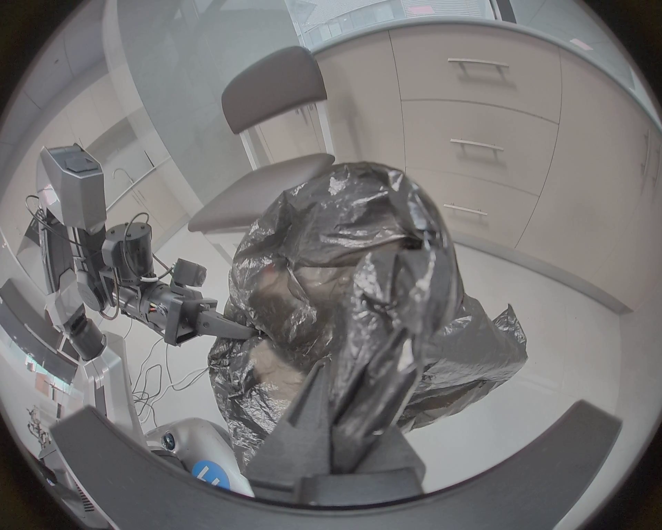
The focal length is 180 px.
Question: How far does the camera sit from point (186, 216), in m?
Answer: Roughly 1.836 meters.

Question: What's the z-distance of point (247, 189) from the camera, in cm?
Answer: Roughly 43.3 centimeters.

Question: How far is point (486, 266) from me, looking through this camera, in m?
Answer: Roughly 0.581 meters.

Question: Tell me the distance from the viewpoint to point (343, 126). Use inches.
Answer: Roughly 22.2 inches.

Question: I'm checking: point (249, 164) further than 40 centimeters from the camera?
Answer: Yes.

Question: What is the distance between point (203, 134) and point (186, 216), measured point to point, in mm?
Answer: Roughly 1735 millimeters.

